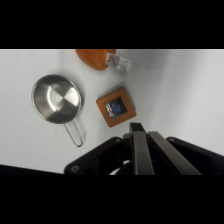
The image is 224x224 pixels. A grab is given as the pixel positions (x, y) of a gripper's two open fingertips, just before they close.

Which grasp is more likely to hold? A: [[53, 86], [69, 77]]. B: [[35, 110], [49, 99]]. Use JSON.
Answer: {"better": "B", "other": "too_narrow"}

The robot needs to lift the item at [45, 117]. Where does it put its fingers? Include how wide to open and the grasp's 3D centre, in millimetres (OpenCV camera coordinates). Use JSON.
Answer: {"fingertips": [[63, 87], [65, 69]], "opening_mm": 52, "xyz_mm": [-136, -100, 344]}

